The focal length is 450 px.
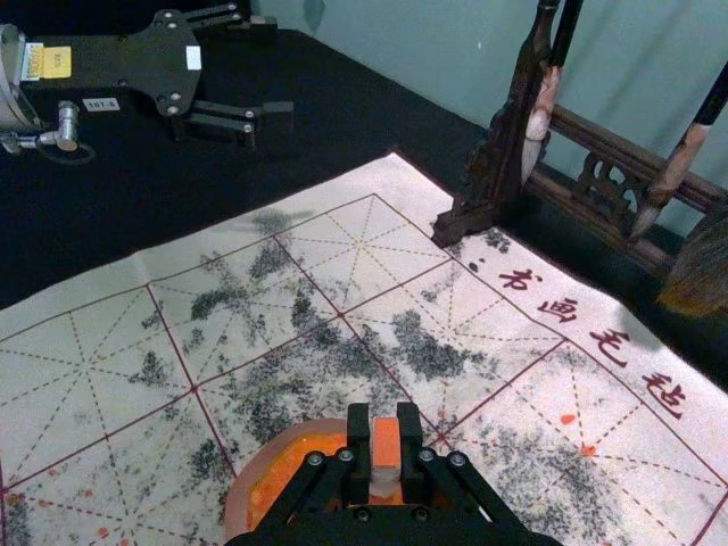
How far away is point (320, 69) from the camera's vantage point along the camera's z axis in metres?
0.583

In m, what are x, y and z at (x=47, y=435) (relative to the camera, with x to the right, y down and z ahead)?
(-0.167, 0.086, 0.237)

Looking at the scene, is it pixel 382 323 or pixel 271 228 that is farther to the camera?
pixel 271 228

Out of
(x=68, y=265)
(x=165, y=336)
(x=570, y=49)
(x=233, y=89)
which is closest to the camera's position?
(x=165, y=336)

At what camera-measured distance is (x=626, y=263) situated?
0.318 meters

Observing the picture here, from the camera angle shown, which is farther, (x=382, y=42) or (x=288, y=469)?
(x=382, y=42)

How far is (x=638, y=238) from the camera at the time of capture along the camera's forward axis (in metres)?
0.243

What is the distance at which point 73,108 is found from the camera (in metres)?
0.252

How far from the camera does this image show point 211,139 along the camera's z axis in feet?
0.861

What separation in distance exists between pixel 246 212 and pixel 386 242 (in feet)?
0.400

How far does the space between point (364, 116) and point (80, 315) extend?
33.9cm

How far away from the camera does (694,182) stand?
212 millimetres

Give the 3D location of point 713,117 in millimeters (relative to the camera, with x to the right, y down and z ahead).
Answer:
(151, -67, 190)

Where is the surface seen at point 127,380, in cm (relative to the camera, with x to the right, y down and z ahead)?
(-13.6, 6.3, 26.0)

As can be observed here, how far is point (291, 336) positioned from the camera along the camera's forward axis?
28.1 centimetres

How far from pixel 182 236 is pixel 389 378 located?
0.204m

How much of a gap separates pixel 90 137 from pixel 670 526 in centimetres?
55.8

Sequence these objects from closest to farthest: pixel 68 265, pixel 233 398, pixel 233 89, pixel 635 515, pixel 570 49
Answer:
pixel 635 515 → pixel 233 398 → pixel 68 265 → pixel 570 49 → pixel 233 89

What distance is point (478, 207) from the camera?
0.334m

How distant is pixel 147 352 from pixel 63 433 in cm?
5.9

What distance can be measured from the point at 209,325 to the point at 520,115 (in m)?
0.240

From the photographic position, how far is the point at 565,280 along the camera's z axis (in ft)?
1.008
